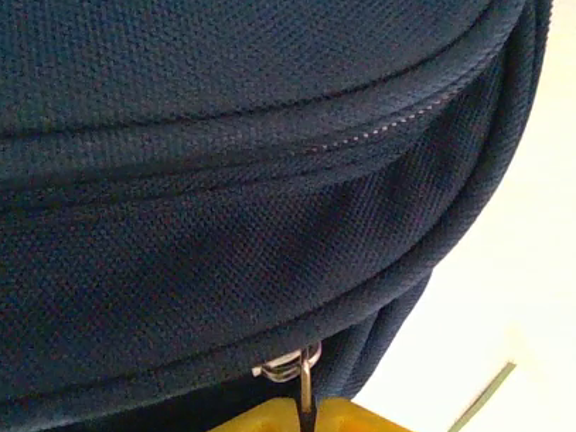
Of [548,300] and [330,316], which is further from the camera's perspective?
[548,300]

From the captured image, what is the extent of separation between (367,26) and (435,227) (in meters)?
0.039

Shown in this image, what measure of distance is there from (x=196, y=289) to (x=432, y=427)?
206mm

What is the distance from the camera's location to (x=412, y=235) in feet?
0.336

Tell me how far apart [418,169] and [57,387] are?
0.232 ft

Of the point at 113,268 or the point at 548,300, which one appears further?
the point at 548,300

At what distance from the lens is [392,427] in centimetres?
8.0

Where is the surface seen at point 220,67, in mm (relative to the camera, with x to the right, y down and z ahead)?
(-10, -22, 83)

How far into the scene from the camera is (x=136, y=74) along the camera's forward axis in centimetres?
8.0

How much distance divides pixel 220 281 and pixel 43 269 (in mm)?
26

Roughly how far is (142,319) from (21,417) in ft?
0.068

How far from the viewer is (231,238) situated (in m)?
0.090

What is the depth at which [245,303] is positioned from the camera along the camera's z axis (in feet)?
0.299

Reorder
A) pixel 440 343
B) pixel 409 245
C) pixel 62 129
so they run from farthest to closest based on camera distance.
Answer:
pixel 440 343
pixel 409 245
pixel 62 129

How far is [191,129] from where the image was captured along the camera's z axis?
8.1cm

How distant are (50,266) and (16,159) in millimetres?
16

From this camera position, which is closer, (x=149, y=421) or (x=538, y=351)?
(x=149, y=421)

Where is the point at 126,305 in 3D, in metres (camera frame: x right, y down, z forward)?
(-0.024, 0.013, 0.084)

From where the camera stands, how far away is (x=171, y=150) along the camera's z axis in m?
0.080

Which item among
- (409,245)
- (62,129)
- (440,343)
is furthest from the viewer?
(440,343)

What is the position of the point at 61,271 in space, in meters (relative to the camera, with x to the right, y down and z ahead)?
(-0.032, 0.008, 0.080)

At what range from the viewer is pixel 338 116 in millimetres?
87

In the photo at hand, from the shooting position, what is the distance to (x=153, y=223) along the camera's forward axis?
8.5 centimetres
